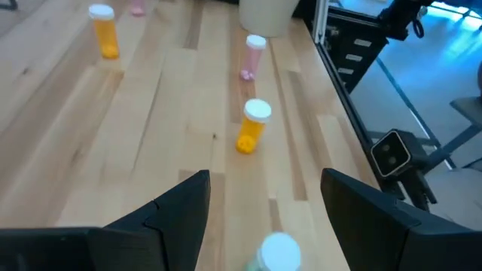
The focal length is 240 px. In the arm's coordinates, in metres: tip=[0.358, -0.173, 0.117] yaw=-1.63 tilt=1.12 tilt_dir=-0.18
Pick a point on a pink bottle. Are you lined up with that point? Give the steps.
Pink bottle: at (254, 41)
Going straight down, the gripper lands at: (219, 263)
Offset right in the picture ≈ 0.016 m
Offset up in the picture ≈ 0.255 m
Picture right, in the arm's axes = (cos(yaw), sin(yaw)) = (cos(-1.63), sin(-1.63)) = (-0.059, -0.998)
Picture up, in the arm's axes = (-sin(yaw), cos(yaw)) = (0.998, -0.059)
Move = offset right * picture right + offset up * picture up = 0.016 * (-0.059, -0.998) + 0.255 * (0.998, -0.059) = (0.254, -0.031) m
Goal = tip + move = (0.358, -0.173) + (0.254, -0.031) = (0.612, -0.204) m
Length of the move = sqrt(0.254^2 + (-0.031)^2) = 0.256 m
Lined up (within 0.02 m)? 0.256 >= 0.02, so no
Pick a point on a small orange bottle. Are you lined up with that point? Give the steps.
Small orange bottle: at (257, 106)
Going straight down, the gripper lands at: (219, 263)
Offset right in the picture ≈ 0.017 m
Offset up in the picture ≈ 0.125 m
Picture right, in the arm's axes = (cos(yaw), sin(yaw)) = (cos(-1.63), sin(-1.63)) = (-0.059, -0.998)
Picture up, in the arm's axes = (-sin(yaw), cos(yaw)) = (0.998, -0.059)
Move = offset right * picture right + offset up * picture up = 0.017 * (-0.059, -0.998) + 0.125 * (0.998, -0.059) = (0.124, -0.024) m
Goal = tip + move = (0.358, -0.173) + (0.124, -0.024) = (0.482, -0.197) m
Length of the move = sqrt(0.124^2 + (-0.024)^2) = 0.126 m
Lined up (within 0.02 m)? 0.126 >= 0.02, so no
